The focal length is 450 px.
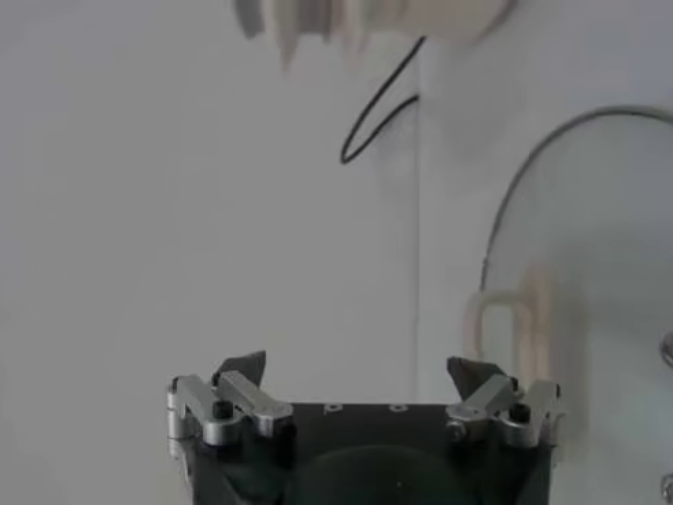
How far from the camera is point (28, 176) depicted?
1.983 feet

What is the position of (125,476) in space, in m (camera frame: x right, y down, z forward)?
(-0.286, 0.303, 0.601)

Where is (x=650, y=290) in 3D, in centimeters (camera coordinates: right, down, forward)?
(14.9, 1.8, 21.3)

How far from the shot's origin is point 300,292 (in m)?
0.64

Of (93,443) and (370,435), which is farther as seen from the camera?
(93,443)

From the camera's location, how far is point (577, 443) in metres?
0.26

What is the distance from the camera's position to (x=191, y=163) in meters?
0.63

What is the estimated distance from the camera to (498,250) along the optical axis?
14.64 inches

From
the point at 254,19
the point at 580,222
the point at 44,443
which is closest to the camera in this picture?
the point at 580,222

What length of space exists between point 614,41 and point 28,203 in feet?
2.22

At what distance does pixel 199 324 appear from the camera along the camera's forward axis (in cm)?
62.2

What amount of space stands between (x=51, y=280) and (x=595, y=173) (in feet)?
2.11

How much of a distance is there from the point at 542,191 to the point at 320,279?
379mm

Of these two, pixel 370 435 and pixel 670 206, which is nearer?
pixel 370 435

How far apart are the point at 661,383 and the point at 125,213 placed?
2.006 ft

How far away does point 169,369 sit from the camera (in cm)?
61.6

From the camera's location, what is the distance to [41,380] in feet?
1.97
